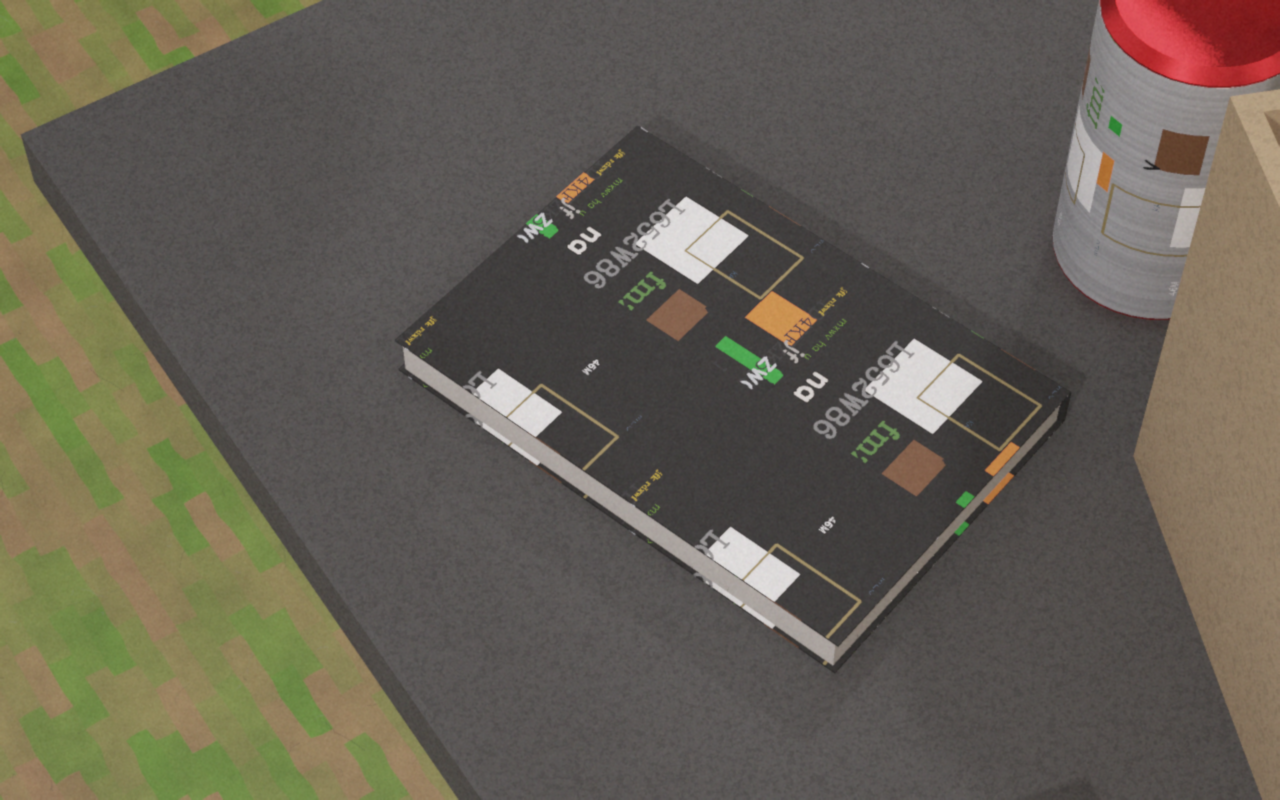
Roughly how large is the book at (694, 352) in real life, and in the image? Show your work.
True span ≈ 18.4 cm
Edges: (518, 230), (958, 536)
Span in the image = √((958 − 518)² + (536 − 230)²) = 536 px
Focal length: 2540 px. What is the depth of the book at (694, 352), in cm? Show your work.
Depth = focal length × true span / span in the image = 2540 × 18.4 / 536 = 87.2 cm
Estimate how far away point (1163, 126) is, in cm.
78.9
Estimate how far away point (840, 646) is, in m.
0.78
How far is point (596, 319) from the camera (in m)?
0.85
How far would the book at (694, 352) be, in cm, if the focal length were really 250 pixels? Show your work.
Depth = focal length × true span / span in the image = 250 × 18.4 / 536 = 8.6 cm
